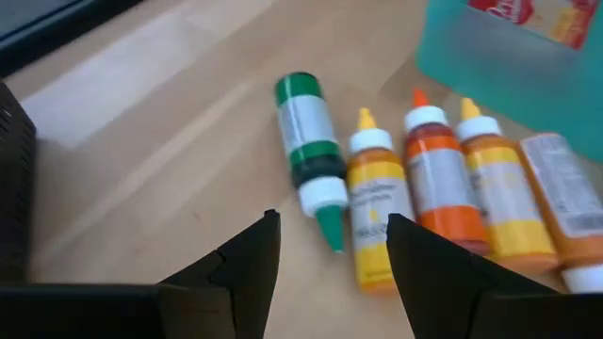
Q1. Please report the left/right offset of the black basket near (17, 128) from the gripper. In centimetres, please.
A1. 19.4 centimetres left to line up with the black basket near (17, 128).

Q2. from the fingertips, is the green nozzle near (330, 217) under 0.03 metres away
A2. no

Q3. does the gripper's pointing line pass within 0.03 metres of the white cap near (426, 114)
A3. no

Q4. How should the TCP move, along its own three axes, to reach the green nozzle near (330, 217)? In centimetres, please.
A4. In the end effector's frame, the offset from the fingertips to the green nozzle near (330, 217) is 0.4 centimetres right, 2.7 centimetres down and 5.7 centimetres forward.

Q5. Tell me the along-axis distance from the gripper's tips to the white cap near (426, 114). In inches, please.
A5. Roughly 4.1 inches ahead of the tips.

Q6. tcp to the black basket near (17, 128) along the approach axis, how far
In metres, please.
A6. The black basket near (17, 128) is 0.094 metres ahead.

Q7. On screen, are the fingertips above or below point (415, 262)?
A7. In the picture, the fingertips are above point (415, 262).

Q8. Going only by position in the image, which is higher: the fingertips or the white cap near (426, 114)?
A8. The white cap near (426, 114) is higher in the image.

